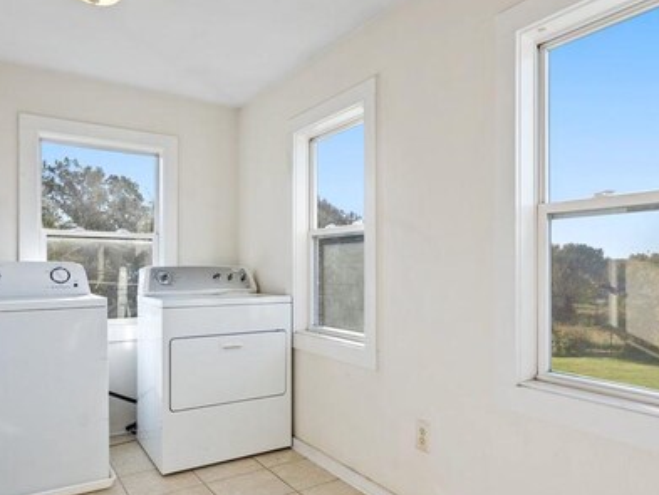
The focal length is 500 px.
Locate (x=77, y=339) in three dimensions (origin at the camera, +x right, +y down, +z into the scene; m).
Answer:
(-1.24, 0.46, 2.53)

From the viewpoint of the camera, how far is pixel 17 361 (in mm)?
2387

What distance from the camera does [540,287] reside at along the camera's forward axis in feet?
5.60

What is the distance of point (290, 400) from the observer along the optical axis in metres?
3.06

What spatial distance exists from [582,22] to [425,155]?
741mm

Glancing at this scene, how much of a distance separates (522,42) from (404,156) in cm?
68

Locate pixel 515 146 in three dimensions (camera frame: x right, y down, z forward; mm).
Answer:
(655, -349, 1720)

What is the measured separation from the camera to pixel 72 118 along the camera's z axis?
10.8 feet

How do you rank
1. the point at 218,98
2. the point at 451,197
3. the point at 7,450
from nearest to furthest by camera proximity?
the point at 451,197
the point at 7,450
the point at 218,98

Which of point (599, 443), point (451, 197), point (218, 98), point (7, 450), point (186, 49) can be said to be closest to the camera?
point (599, 443)

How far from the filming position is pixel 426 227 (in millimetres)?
2102

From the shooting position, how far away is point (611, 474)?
1394 millimetres

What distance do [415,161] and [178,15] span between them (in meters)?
1.36

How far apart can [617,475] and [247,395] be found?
6.71ft

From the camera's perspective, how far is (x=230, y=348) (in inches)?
113

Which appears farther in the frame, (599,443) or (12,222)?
(12,222)

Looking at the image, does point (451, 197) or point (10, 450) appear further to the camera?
point (10, 450)

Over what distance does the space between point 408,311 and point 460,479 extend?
72 centimetres

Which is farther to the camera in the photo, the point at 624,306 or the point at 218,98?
the point at 218,98

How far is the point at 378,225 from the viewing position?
2.40 meters

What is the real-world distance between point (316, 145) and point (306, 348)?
4.09ft

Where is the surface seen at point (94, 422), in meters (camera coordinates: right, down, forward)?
(-1.18, 0.89, 2.55)

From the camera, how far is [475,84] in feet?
6.23
